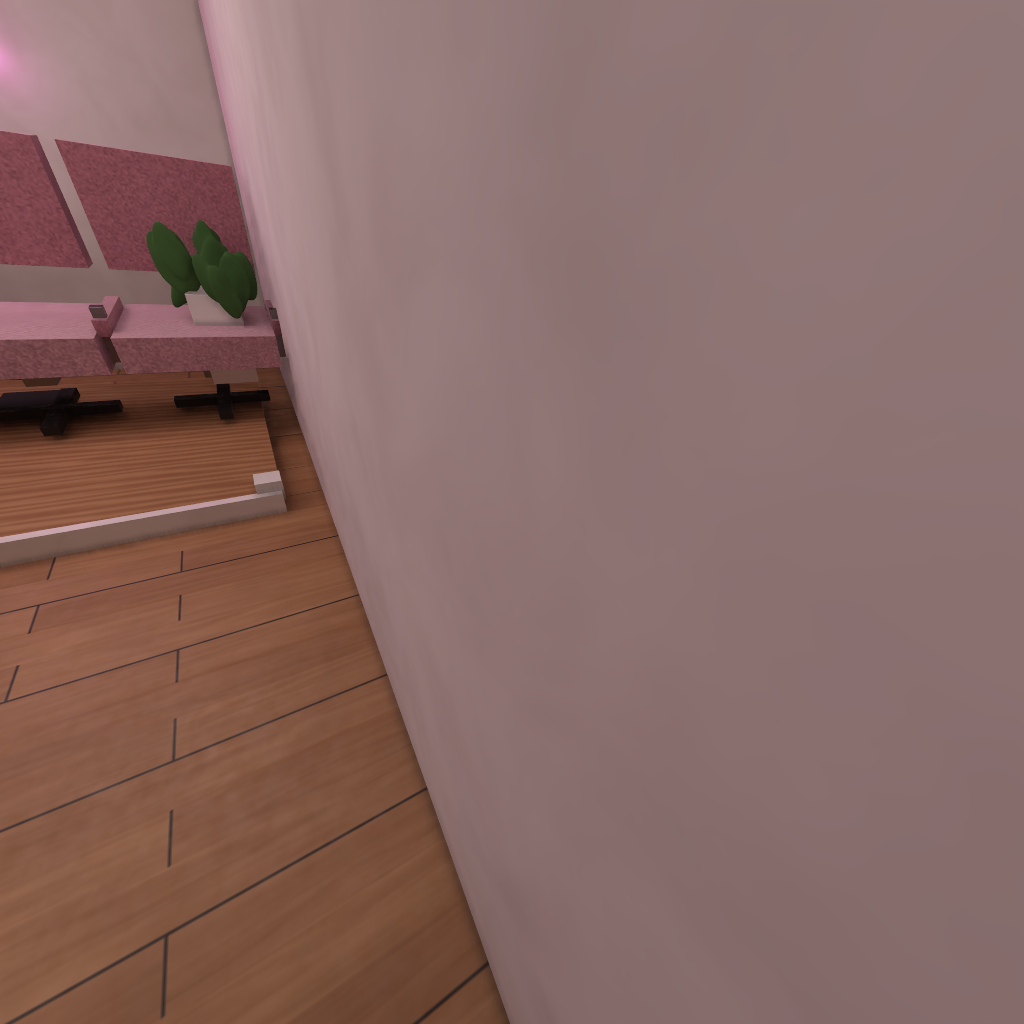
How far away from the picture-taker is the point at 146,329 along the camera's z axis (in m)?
2.126

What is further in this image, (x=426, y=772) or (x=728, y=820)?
(x=426, y=772)

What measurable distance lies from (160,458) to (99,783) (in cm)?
162.4

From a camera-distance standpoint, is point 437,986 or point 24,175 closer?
point 437,986

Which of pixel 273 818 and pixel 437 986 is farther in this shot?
pixel 273 818

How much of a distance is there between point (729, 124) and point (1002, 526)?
161 millimetres

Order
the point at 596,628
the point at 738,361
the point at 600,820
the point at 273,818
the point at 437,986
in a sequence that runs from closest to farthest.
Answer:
the point at 738,361, the point at 596,628, the point at 600,820, the point at 437,986, the point at 273,818

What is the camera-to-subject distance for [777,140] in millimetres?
136

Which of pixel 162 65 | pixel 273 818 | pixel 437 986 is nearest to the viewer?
pixel 437 986

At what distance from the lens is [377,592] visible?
4.128 feet

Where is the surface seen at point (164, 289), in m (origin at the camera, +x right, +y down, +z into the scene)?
(-2.592, -1.660, 2.992)

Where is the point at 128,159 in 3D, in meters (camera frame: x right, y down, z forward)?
(-1.924, -1.769, 2.012)

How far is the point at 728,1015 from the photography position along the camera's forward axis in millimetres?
257

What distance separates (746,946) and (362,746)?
53.71 inches

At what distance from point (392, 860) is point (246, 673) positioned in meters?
0.813

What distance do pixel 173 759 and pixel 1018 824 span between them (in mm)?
1751

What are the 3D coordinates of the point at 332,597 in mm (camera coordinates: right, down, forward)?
(-788, 375, 1760)

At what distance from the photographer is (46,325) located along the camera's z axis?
6.531 feet

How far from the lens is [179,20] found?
2353mm

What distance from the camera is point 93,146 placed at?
193.8cm

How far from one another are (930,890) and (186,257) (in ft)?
10.047

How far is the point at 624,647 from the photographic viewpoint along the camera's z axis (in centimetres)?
26.6

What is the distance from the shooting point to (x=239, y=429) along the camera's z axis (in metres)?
2.483
